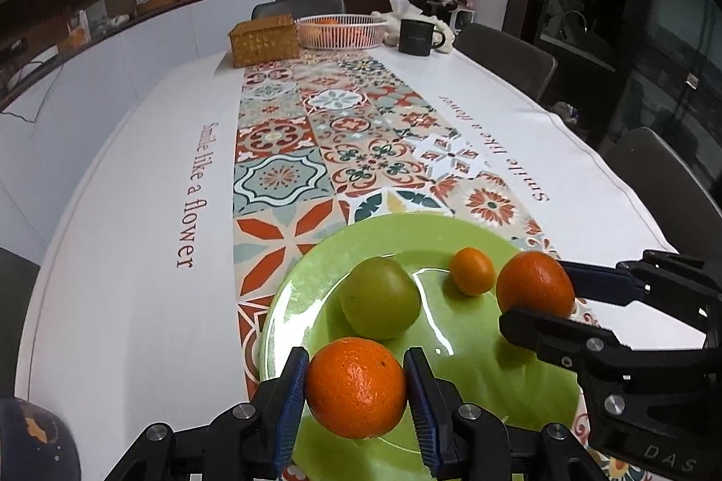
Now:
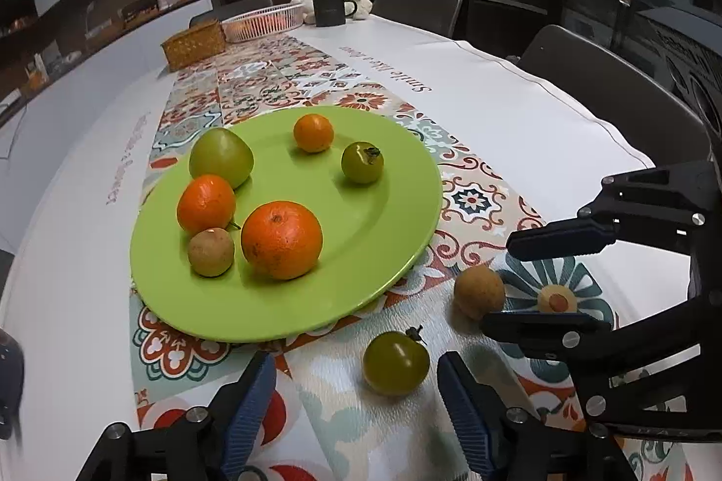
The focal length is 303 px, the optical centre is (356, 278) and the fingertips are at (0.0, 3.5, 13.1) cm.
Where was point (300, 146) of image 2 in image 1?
[460, 286]
